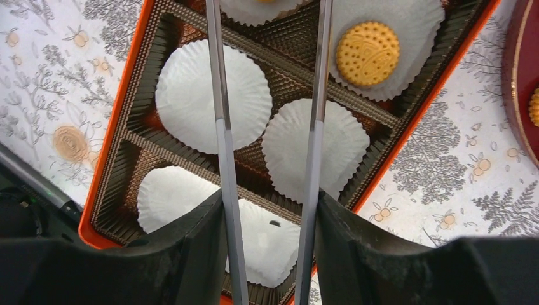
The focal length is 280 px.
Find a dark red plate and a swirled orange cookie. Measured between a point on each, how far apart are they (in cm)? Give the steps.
Dark red plate: at (521, 55), depth ≈ 20.7 cm
Swirled orange cookie: at (369, 47), depth ≈ 21.0 cm
Difference in the image plane ≈ 11.5 cm
Depth difference = 21.0 - 20.7 = 0.3 cm
Total distance = √(difference in the image plane² + depth difference²) = √(11.5² + 0.3²) = 11.5 cm
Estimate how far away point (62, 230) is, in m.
0.303
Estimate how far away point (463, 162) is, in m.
0.246
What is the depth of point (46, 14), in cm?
24.6
